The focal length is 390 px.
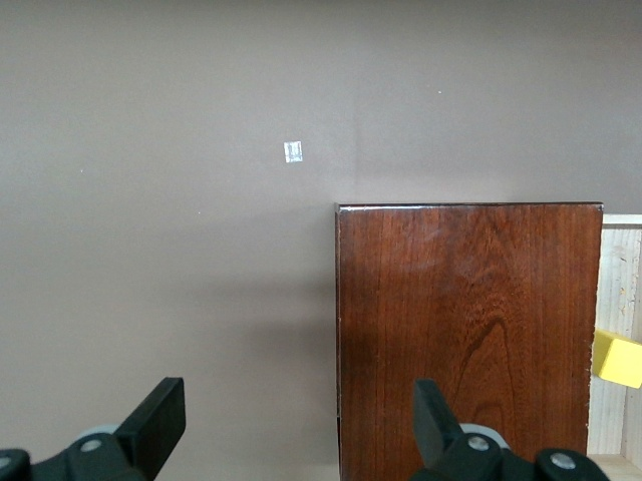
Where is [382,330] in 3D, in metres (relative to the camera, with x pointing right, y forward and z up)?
(0.058, 0.383, -0.084)

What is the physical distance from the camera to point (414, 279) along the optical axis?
14.87 inches

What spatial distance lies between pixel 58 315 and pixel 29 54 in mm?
381

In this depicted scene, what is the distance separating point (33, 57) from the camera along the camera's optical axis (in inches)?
21.61

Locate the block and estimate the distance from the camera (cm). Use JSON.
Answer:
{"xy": [619, 361], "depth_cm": 43.2}

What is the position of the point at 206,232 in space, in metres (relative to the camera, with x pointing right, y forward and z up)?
(-0.176, 0.579, 0.018)

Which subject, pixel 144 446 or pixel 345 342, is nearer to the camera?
pixel 144 446

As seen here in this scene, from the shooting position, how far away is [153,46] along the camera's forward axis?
0.548m

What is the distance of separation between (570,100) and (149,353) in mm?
735

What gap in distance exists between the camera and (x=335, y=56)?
0.552m

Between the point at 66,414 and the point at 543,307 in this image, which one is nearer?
the point at 543,307

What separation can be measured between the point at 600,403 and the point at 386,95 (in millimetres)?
498

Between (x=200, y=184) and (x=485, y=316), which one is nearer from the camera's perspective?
(x=485, y=316)

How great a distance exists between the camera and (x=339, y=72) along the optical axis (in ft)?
1.820

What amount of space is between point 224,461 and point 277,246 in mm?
359

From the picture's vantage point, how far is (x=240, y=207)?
57.6cm

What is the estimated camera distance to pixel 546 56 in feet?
1.822

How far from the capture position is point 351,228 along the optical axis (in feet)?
1.220
